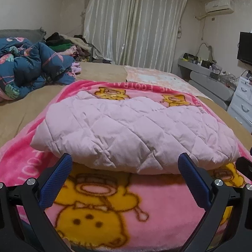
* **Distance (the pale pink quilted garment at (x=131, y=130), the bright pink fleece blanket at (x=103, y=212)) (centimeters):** 18
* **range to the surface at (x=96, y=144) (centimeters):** 25
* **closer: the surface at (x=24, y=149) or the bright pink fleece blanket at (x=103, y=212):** bright pink fleece blanket at (x=103, y=212)
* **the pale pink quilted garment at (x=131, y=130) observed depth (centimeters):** 28
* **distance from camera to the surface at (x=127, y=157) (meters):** 0.25
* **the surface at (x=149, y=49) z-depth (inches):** 99
